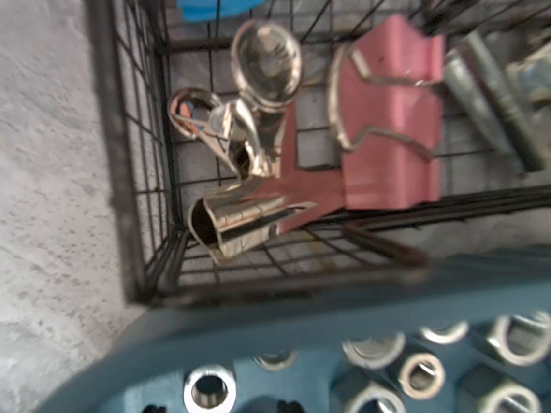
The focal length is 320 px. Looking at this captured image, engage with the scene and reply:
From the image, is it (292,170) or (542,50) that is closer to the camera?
(292,170)

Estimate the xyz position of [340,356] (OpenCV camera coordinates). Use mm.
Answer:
(24, 55, 129)

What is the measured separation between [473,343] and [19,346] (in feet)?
0.573

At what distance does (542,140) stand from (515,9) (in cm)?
4.5

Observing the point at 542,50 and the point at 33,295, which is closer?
the point at 33,295

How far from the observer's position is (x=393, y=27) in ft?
0.331

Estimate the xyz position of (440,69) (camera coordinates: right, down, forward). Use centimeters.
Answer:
(5.2, -4.1, 12.0)

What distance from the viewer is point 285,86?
0.314 feet

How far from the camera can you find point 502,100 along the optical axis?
12.5 cm

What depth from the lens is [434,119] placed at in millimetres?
117

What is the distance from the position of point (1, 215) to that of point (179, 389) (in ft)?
0.280

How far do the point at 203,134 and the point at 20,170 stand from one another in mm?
66

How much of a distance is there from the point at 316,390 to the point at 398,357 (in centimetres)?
3.4

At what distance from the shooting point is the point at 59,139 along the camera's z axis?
10.1 centimetres

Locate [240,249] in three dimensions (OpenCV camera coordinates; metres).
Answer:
(-0.009, 0.010, 0.076)

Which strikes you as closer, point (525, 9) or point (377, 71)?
point (377, 71)

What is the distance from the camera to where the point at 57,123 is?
0.101 m

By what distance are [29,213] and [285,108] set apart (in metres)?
0.091

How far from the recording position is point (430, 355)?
132 mm

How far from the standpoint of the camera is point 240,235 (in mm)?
76

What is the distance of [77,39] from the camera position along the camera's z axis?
0.101 meters
